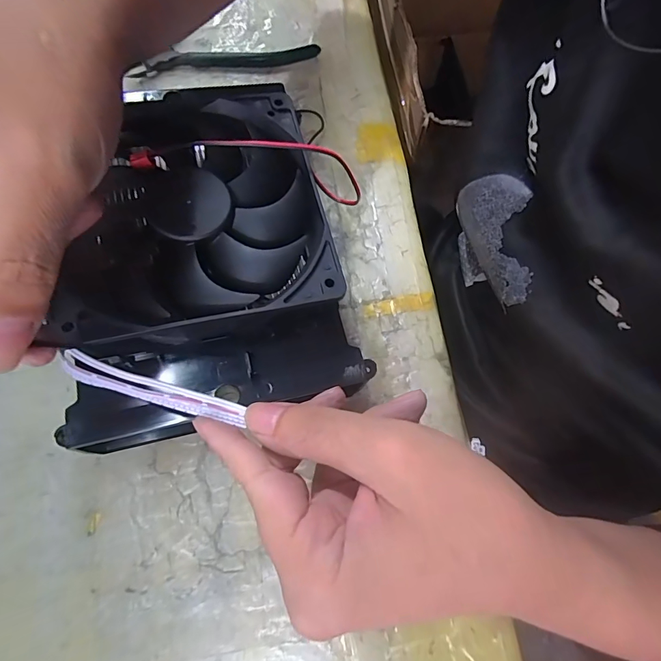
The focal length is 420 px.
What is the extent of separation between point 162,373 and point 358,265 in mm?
145

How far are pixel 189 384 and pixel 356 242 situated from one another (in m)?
0.152

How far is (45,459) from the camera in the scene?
8.97 inches

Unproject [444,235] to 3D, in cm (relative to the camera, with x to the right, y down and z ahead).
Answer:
(10.3, -8.5, 37.7)

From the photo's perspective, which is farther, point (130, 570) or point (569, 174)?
point (130, 570)

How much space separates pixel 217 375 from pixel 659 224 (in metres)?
0.186

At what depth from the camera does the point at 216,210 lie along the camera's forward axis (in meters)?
0.190

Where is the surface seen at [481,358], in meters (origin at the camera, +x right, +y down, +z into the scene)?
(0.112, 0.021, 0.311)

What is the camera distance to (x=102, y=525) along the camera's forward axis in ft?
0.722

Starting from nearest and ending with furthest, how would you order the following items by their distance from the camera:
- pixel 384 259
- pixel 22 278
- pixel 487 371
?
pixel 22 278 < pixel 384 259 < pixel 487 371

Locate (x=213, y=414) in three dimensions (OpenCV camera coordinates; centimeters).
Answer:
(-4.8, 3.5, 17.3)

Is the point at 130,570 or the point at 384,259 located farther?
the point at 384,259

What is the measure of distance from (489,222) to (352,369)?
0.398 feet

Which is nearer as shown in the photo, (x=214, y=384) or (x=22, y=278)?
(x=22, y=278)

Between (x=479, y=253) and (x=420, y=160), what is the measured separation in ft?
1.399

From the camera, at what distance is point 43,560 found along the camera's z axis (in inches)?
8.35

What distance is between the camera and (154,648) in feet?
0.664

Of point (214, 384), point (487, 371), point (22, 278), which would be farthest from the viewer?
point (487, 371)

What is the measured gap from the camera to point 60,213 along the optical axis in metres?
0.119

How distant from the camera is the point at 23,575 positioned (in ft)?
0.686

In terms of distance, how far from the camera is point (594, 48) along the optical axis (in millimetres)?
174

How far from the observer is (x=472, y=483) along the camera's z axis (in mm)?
138

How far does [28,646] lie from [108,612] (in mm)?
37
